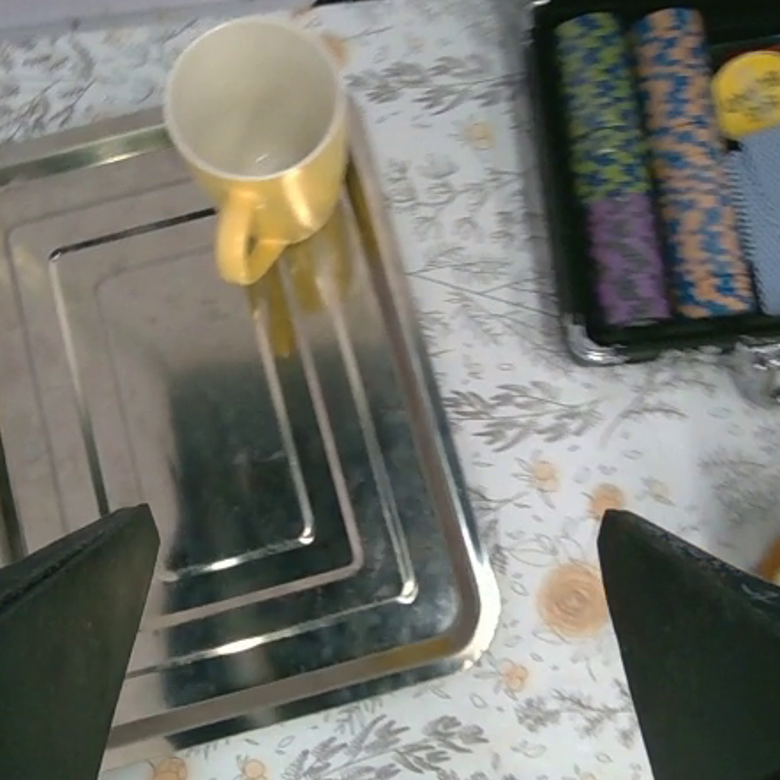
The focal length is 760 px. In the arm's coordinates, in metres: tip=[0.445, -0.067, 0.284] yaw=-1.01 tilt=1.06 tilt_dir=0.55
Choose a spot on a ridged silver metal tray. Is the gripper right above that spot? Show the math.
Ridged silver metal tray: at (4, 348)
Spot straight below the gripper: (376, 552)
Offset right in the image: about -0.210 m
Offset up in the image: about 0.113 m
Image right, in the arm's axes = (cos(yaw), sin(yaw)) = (cos(-1.01), sin(-1.01)) = (0.532, -0.847)
Image up, in the arm's axes = (-sin(yaw), cos(yaw)) = (0.847, 0.532)
Move = offset right * image right + offset up * image up = -0.210 * (0.532, -0.847) + 0.113 * (0.847, 0.532) = (-0.016, 0.238) m
Target = tip + move = (0.445, -0.067) + (-0.016, 0.238) = (0.429, 0.171) m
Length of the move = sqrt((-0.016)^2 + 0.238^2) = 0.239 m
Lined up (within 0.02 m)? 0.239 >= 0.02, so no
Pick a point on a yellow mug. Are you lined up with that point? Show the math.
Yellow mug: at (260, 127)
Spot straight below the gripper: (376, 552)
Offset right in the image: about -0.062 m
Offset up in the image: about 0.222 m
Image right, in the arm's axes = (cos(yaw), sin(yaw)) = (cos(-1.01), sin(-1.01)) = (0.532, -0.847)
Image up, in the arm's axes = (-sin(yaw), cos(yaw)) = (0.847, 0.532)
Move = offset right * image right + offset up * image up = -0.062 * (0.532, -0.847) + 0.222 * (0.847, 0.532) = (0.155, 0.171) m
Target = tip + move = (0.445, -0.067) + (0.155, 0.171) = (0.600, 0.104) m
Length of the move = sqrt(0.155^2 + 0.171^2) = 0.231 m
Lined up (within 0.02 m)? 0.231 >= 0.02, so no
